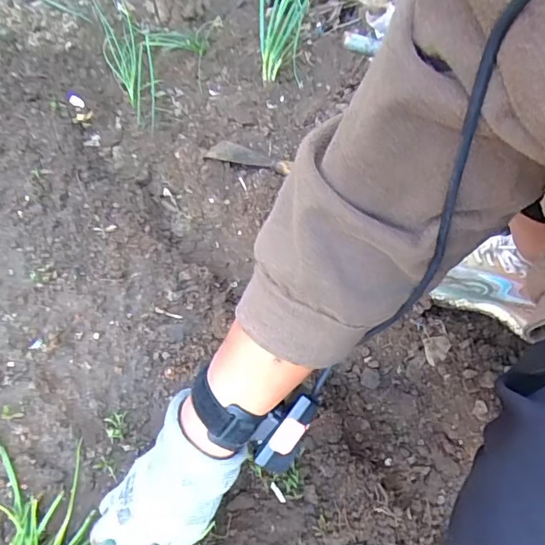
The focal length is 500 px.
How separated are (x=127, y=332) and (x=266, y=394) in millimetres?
331

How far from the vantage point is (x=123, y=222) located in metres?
0.73

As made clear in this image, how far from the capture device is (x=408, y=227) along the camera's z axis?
29.0 cm

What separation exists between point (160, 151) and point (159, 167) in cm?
3.4

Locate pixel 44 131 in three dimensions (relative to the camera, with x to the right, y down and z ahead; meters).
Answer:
(-0.377, -0.232, 0.837)

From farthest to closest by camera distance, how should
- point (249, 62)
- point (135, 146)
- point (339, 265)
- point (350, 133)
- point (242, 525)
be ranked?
point (249, 62), point (135, 146), point (242, 525), point (339, 265), point (350, 133)

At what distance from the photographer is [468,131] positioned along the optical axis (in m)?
0.22

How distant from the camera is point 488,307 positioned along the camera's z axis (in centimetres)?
64.7

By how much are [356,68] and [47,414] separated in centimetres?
76.0

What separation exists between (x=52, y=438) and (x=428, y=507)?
432mm

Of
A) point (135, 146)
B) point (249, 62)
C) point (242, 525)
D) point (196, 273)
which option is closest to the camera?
point (242, 525)

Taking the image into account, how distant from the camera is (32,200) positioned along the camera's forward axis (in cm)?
76.6

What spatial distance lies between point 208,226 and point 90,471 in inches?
14.61

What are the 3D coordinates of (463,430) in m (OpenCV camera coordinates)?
(0.221, 0.183, 0.573)

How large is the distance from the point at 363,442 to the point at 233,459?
0.25 meters

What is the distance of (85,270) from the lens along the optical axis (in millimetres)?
704

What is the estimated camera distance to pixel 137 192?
0.76 metres

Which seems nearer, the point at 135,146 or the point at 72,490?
the point at 72,490

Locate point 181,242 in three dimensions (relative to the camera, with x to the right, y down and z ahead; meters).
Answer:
(-0.134, -0.043, 0.736)

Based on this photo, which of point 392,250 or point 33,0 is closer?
point 392,250

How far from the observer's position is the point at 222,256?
72.5 centimetres

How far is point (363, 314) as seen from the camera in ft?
1.07

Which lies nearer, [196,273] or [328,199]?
[328,199]
